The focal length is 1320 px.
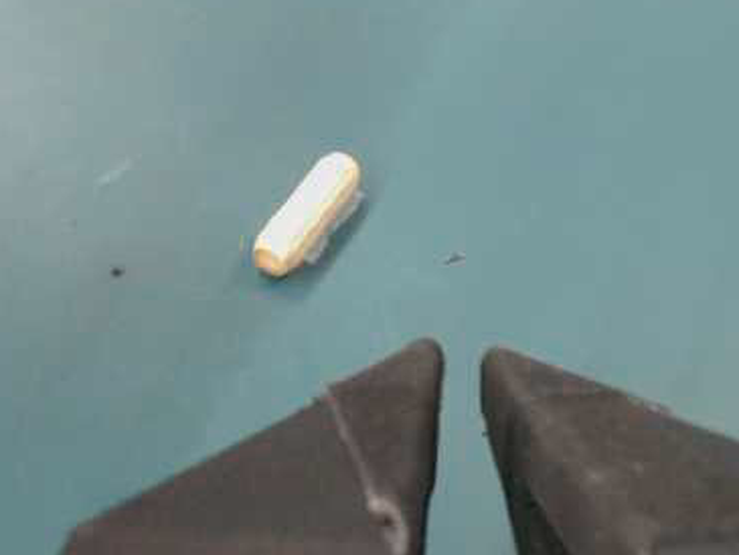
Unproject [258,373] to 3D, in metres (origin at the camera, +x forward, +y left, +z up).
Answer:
(0.216, 0.018, -0.016)

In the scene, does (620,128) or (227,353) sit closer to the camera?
(227,353)

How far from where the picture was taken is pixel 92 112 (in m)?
0.241

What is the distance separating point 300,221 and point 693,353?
2.93 inches

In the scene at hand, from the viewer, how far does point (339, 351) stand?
0.222m

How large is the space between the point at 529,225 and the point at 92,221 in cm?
8.0

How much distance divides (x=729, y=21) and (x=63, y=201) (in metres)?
0.152

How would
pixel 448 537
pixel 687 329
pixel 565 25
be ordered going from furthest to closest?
pixel 565 25 → pixel 687 329 → pixel 448 537

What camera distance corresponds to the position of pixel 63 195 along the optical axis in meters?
0.230

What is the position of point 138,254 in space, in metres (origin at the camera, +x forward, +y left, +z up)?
(0.225, 0.039, 0.004)

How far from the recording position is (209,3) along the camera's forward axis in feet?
0.862

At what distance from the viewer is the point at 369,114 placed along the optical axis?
0.254 metres

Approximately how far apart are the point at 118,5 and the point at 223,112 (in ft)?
0.107

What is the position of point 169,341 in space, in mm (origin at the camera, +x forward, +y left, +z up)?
(217, 33, -10)

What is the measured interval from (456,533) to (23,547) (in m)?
0.066

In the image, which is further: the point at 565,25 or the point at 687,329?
the point at 565,25

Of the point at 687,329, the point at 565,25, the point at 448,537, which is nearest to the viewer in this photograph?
the point at 448,537

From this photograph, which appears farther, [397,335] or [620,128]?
[620,128]

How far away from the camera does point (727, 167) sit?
10.41 inches

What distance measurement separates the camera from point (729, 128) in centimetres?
27.1

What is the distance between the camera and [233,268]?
0.747 feet

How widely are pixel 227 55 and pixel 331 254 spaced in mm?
49

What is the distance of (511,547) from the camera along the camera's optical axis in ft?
0.677
